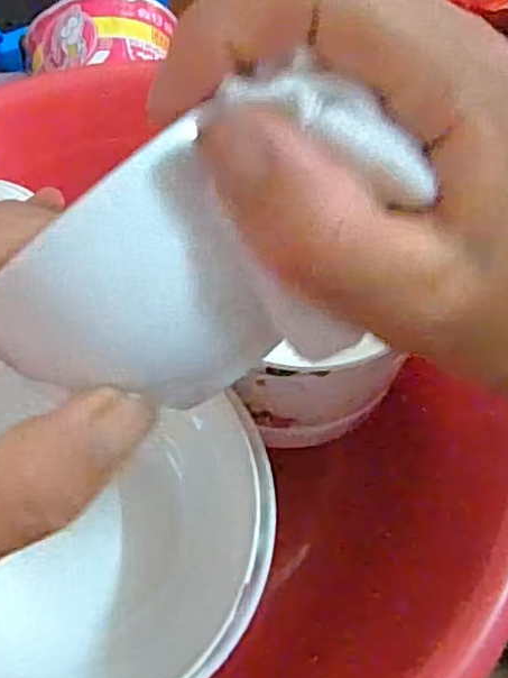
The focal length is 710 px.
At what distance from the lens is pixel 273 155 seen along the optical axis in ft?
0.39

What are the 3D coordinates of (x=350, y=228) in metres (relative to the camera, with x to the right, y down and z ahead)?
(0.017, -0.020, 0.124)

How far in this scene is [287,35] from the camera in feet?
0.41

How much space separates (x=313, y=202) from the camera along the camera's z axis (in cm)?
12.1

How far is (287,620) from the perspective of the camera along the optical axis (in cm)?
29.5

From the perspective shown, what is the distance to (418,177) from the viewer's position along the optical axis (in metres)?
0.14

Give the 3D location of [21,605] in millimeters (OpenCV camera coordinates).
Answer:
(-76, 82, 249)

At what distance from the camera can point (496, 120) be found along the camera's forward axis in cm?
13.4

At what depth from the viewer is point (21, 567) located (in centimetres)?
25.9

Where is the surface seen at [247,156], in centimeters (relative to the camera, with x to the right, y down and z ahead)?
(-0.1, -3.2, 12.0)

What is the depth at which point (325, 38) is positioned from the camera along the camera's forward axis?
0.12m

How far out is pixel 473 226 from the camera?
14.2 cm
